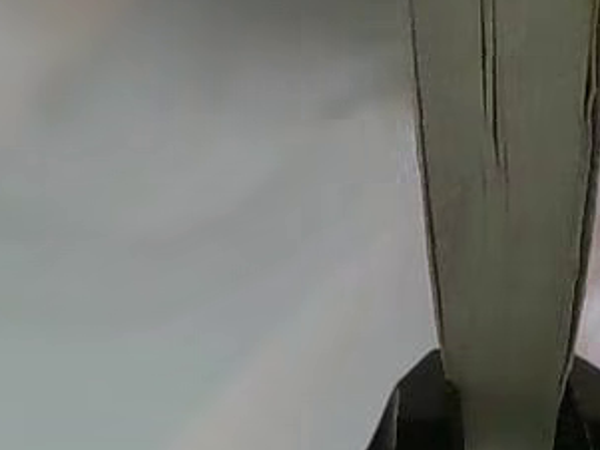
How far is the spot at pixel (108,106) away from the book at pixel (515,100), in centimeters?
Estimated: 18 centimeters.
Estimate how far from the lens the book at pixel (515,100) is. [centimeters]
7 centimeters.
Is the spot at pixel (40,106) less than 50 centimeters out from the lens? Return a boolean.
True
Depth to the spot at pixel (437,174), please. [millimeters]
78 millimeters or so.
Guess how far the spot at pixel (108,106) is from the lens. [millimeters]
Around 240 millimeters.
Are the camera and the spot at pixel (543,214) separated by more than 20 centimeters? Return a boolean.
False
